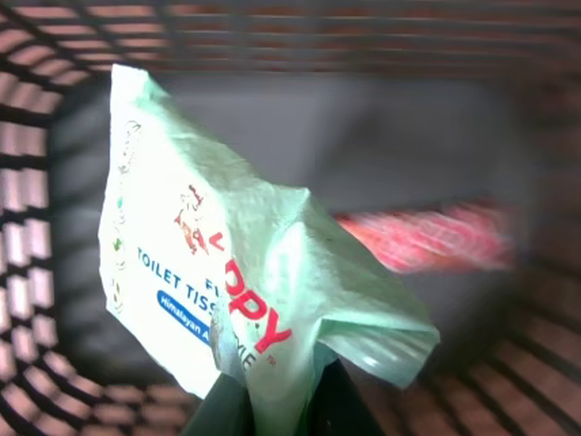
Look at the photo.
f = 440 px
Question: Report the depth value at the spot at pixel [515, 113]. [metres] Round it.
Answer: 0.33 metres.

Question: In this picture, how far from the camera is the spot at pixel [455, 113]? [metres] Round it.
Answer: 0.33 metres.

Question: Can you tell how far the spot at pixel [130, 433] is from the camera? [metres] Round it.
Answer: 0.27 metres.

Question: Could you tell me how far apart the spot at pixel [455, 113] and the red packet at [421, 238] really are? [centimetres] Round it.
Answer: 10 centimetres.

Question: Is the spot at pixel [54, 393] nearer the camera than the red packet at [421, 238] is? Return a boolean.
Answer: True

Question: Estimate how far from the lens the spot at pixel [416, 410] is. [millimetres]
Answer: 314 millimetres.

